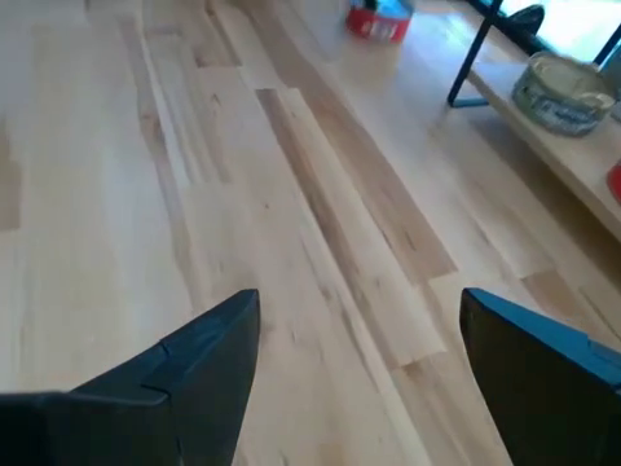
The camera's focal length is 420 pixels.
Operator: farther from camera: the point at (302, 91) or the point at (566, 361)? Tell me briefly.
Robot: The point at (302, 91) sits farther back.
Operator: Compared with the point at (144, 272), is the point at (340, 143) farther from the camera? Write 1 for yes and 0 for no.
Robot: 1
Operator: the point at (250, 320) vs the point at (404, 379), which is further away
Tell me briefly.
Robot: The point at (404, 379) sits farther back.
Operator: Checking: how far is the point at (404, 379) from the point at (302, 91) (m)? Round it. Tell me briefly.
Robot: Somewhere around 0.28 meters.
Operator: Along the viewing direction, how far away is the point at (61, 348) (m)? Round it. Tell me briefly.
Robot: Maybe 0.22 meters.
